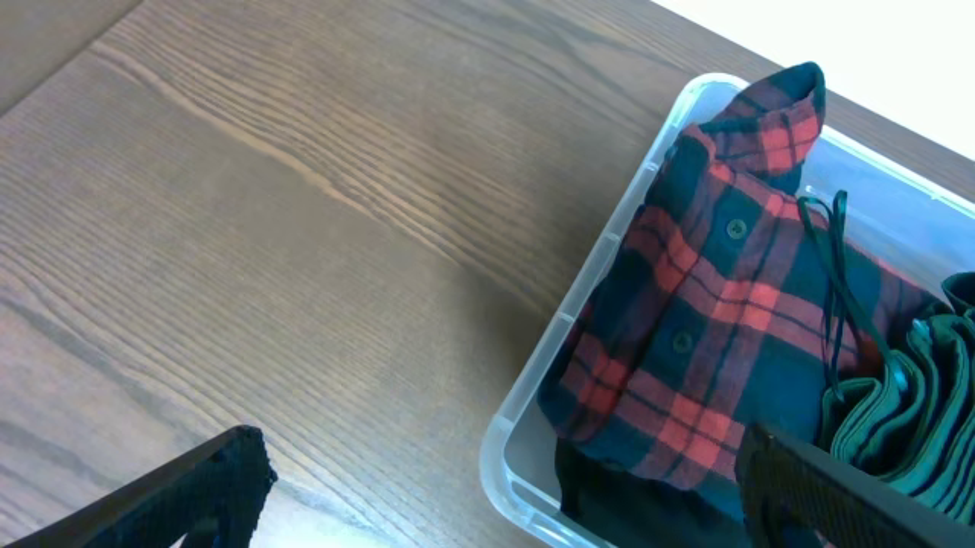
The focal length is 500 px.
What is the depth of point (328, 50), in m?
0.439
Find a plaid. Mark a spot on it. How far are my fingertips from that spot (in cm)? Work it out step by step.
Where the fingertips would meet: pixel (486, 450), depth ~ 9.5 cm
Plaid: pixel (695, 352), depth ~ 24.8 cm
Forward = object depth - fingertip depth = 24.8 - 9.5 = 15.3 cm
Right of the fingertips ~ 10.3 cm
Down from the fingertips ~ 0.5 cm
Straight-line distance = sqrt(forward**2 + right**2 + down**2) = sqrt(15.3**2 + 10.3**2 + 0.5**2) = 18.5 cm
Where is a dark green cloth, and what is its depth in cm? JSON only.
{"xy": [899, 428], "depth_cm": 23.3}
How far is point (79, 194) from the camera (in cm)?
37.0
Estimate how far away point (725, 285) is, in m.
0.267
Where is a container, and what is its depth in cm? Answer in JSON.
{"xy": [908, 219], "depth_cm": 29.5}
